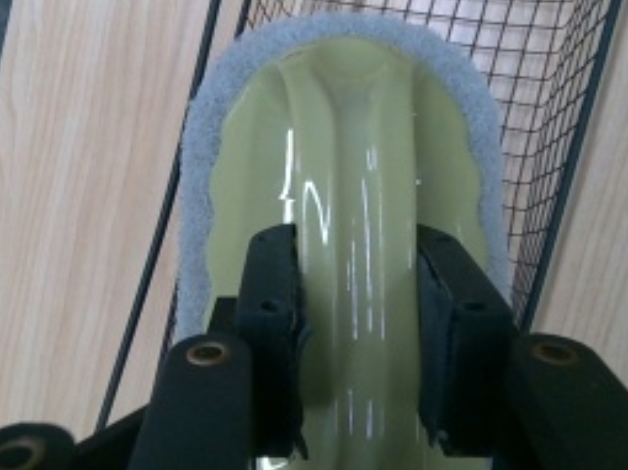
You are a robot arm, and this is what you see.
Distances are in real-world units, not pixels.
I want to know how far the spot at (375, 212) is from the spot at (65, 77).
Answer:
The distance from the spot at (375, 212) to the spot at (65, 77) is 33.6 cm.
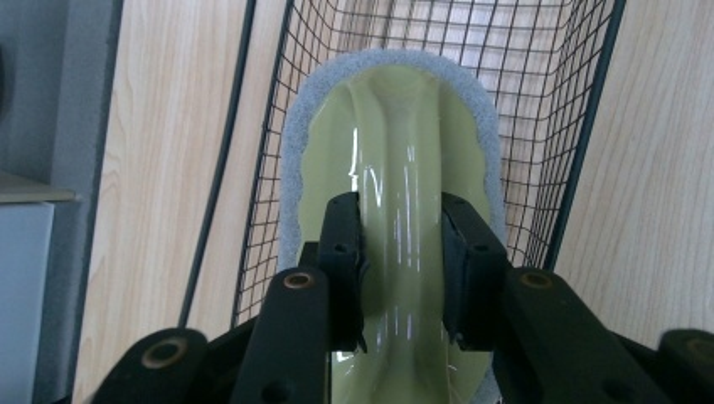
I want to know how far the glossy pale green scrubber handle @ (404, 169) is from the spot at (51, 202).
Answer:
The distance from the glossy pale green scrubber handle @ (404, 169) to the spot at (51, 202) is 144.7 cm.
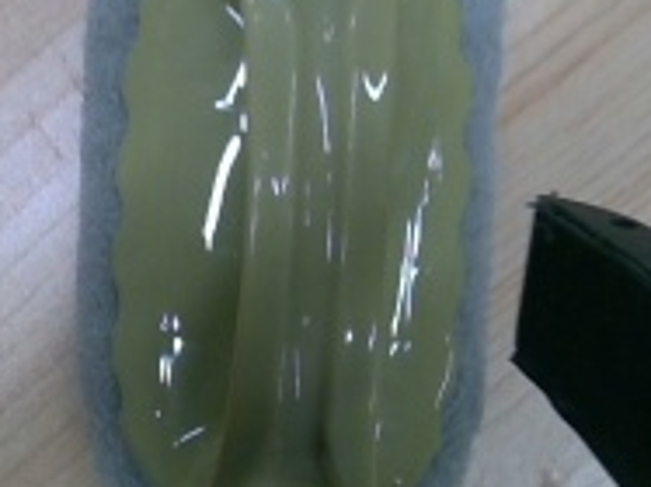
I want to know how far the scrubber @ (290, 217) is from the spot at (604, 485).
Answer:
The distance from the scrubber @ (290, 217) to the spot at (604, 485) is 10.1 cm.
